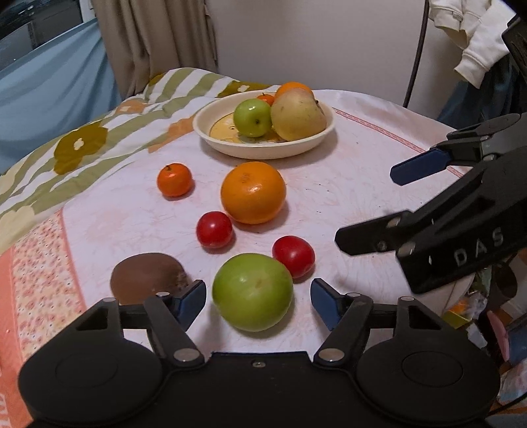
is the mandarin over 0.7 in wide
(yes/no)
yes
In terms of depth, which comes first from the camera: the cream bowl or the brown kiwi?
Pretty sure it's the brown kiwi.
